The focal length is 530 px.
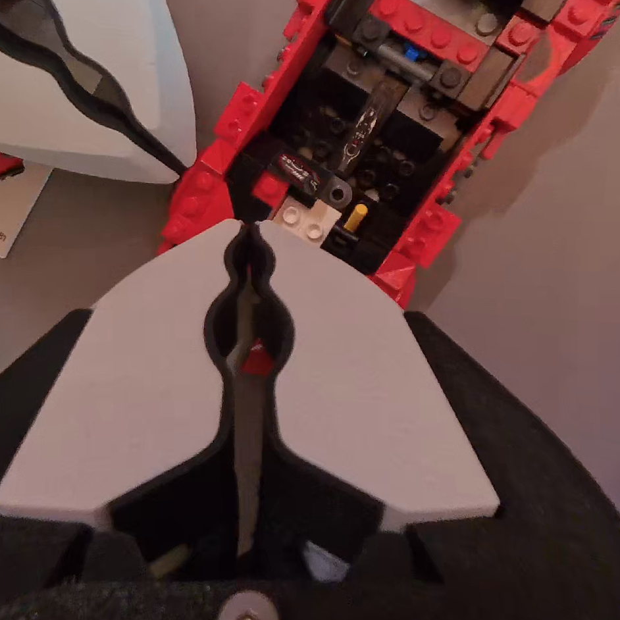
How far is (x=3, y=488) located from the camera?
0.065 m

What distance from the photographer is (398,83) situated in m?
0.141

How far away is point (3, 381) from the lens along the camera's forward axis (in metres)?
0.077

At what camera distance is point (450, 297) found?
166 mm

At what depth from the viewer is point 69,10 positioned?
0.100 meters

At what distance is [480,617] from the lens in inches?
2.18

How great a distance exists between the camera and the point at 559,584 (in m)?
0.063
